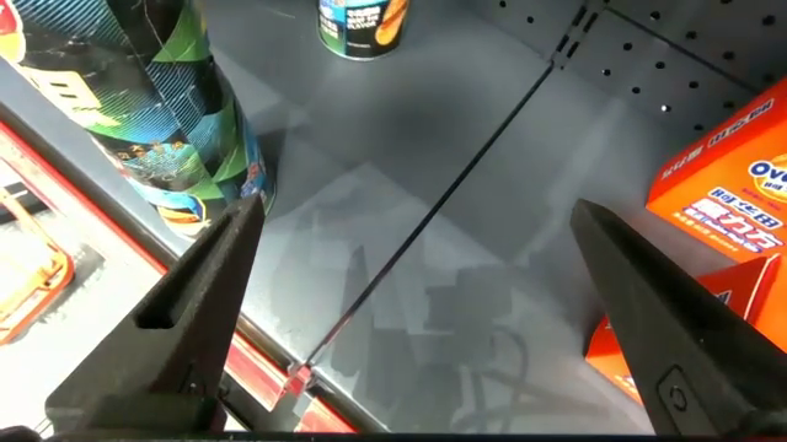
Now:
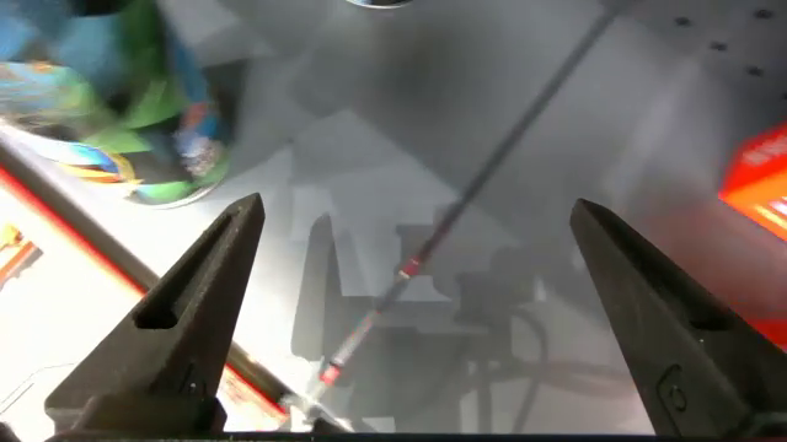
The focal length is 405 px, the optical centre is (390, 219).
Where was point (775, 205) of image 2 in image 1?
[688, 212]
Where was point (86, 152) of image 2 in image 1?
[180, 200]
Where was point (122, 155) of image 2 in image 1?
[202, 201]
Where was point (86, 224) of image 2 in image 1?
[166, 253]
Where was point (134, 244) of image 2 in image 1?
hidden
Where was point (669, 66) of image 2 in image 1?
[601, 108]
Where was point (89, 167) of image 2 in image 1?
[178, 210]
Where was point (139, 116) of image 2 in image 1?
[219, 172]
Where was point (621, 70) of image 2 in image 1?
[562, 113]
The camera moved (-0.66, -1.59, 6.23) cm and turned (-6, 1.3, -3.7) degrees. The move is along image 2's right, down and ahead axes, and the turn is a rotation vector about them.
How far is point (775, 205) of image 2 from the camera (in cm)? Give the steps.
Same point in image 1: (688, 212)
Lens distortion: small
With the camera's turn undone = (688, 212) rotated by (6, -1.3, 3.7) degrees = (677, 189)
Parallax in x = 677 - 775 = -98 px
Pixels from centre = 677 - 390 = 287 px
Depth = (focal length × move right - pixels from centre × move ahead) / parallax = (405 × (-0.66) - 287 × 6.23) / (-98) = (-267.3 - 1788.01) / (-98) = -2055.31 / (-98) = 21.0 cm
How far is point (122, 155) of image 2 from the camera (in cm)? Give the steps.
Same point in image 1: (202, 201)
Lens distortion: small
With the camera's turn undone = (202, 201) rotated by (6, -1.3, 3.7) degrees = (191, 145)
Parallax in x = 191 - 122 = 69 px
Pixels from centre = 191 - 390 = -199 px
Depth = (focal length × move right - pixels from centre × move ahead) / parallax = (405 × (-0.66) - (-199) × 6.23) / 69 = (-267.3 - (-1239.77)) / 69 = 972.47 / 69 = 14.1 cm
